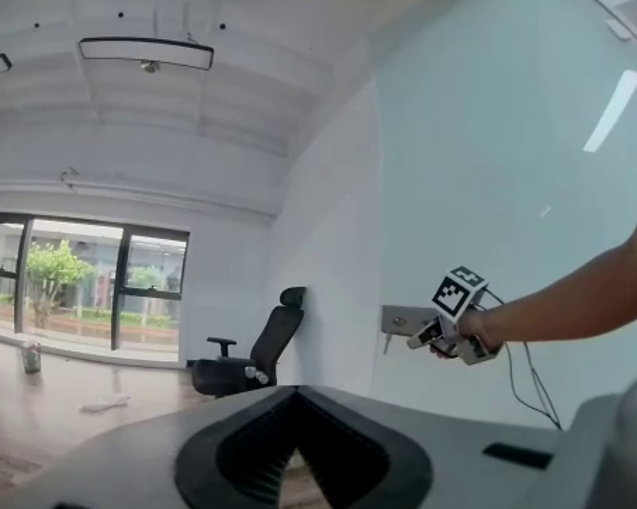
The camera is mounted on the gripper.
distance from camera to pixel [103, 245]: 2.1 m.
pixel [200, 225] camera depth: 2.5 m.
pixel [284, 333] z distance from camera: 1.4 m.
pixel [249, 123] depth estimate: 2.7 m.
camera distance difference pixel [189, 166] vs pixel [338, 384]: 1.3 m.
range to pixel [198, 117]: 2.4 m.
